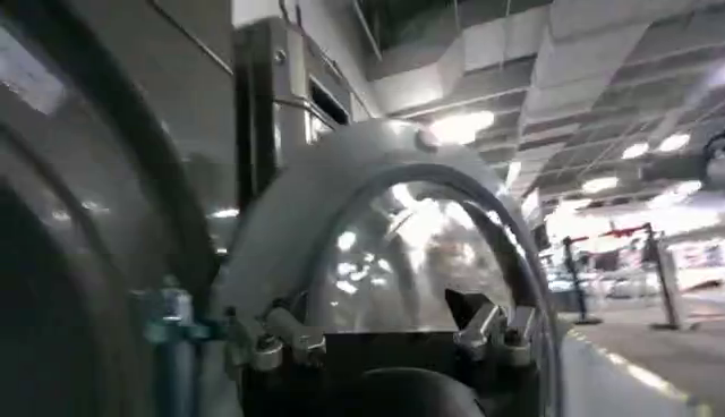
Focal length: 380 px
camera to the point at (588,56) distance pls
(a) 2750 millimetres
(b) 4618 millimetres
b
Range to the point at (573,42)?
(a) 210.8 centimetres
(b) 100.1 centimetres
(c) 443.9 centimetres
c
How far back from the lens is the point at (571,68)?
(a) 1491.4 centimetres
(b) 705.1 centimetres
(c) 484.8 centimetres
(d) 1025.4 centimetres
c
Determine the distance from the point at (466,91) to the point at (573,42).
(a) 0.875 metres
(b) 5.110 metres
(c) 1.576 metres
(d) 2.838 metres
c
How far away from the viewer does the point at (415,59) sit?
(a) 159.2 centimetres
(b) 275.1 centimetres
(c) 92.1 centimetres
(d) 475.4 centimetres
d
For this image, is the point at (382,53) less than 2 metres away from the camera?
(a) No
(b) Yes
a
